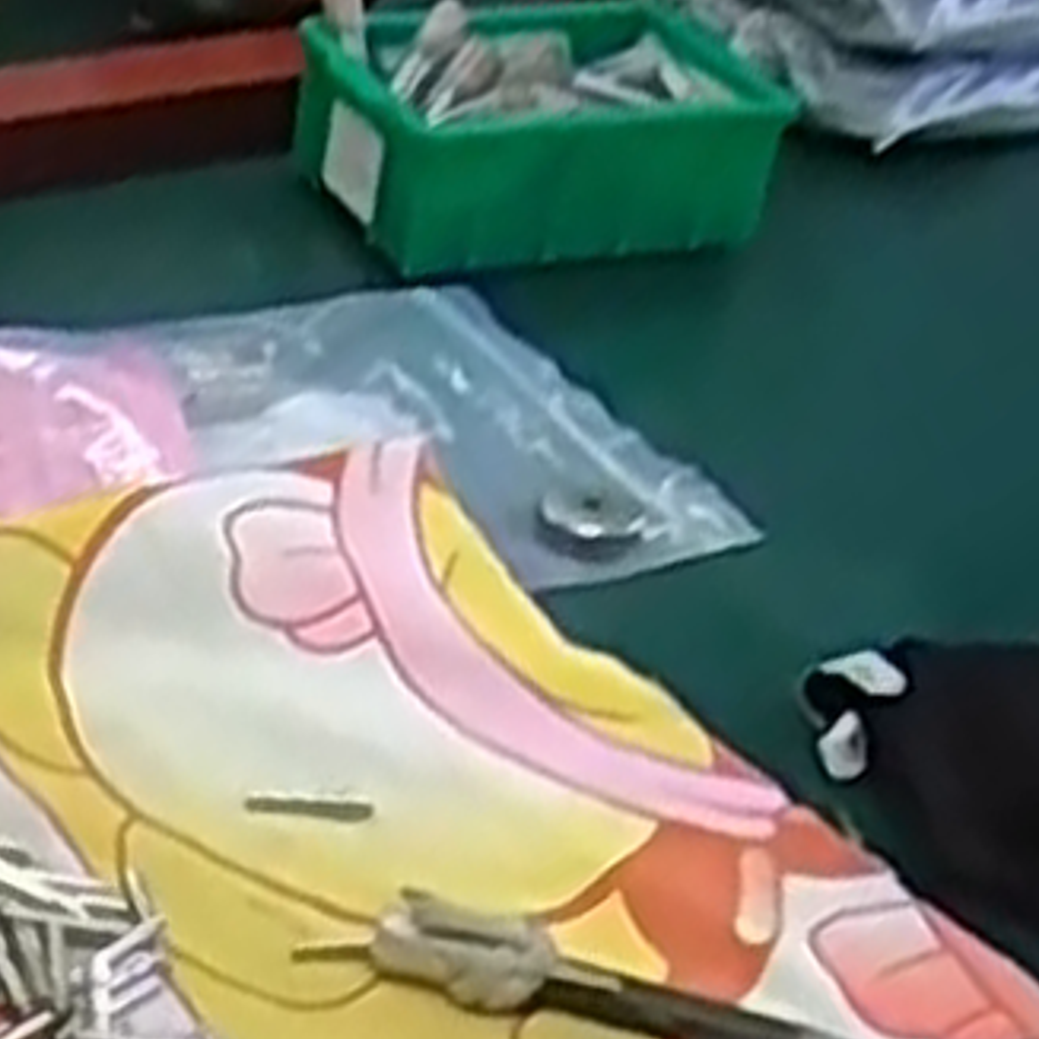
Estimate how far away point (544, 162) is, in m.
0.782
